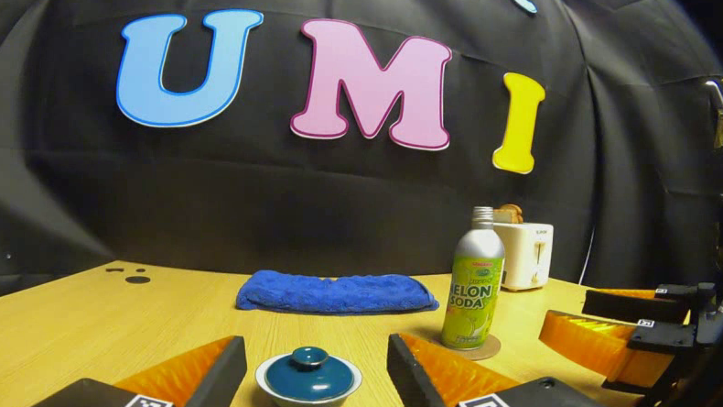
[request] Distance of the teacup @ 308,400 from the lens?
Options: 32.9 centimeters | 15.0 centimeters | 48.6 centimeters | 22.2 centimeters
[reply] 15.0 centimeters
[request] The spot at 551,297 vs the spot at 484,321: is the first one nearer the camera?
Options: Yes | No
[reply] No
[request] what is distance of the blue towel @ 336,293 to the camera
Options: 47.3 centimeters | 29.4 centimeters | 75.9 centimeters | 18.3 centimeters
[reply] 47.3 centimeters
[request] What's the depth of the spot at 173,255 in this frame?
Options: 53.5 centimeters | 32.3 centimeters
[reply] 53.5 centimeters
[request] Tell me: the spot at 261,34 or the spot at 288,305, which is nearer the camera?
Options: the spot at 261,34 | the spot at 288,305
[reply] the spot at 288,305
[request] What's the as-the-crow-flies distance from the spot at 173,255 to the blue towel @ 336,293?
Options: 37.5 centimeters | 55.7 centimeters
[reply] 37.5 centimeters
